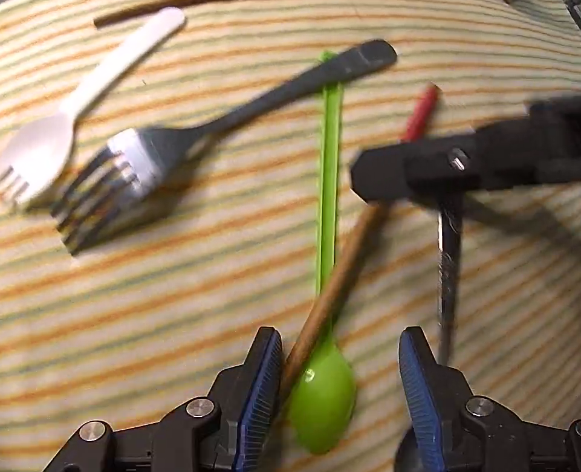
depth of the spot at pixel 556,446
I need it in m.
0.057m
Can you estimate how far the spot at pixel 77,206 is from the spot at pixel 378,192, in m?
0.107m
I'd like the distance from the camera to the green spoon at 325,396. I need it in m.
0.123m
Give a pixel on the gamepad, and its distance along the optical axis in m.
The camera can't see the gamepad from here.
